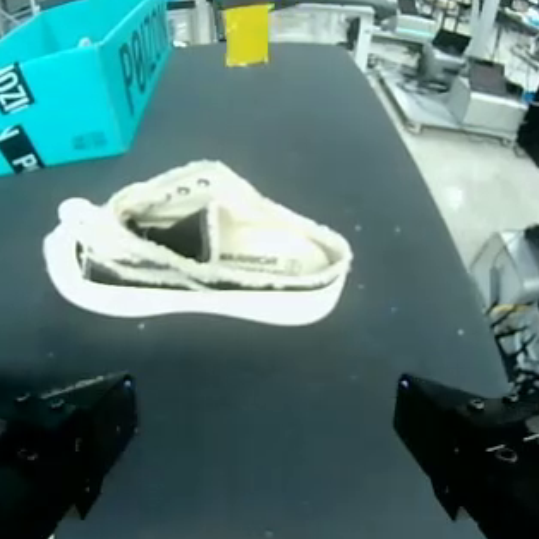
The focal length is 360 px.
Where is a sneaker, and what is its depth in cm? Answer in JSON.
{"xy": [237, 272], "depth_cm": 24.2}
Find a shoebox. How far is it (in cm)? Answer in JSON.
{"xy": [60, 91], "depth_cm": 34.4}
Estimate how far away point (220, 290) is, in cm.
26.8
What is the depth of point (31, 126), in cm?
37.0
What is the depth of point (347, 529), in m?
0.19
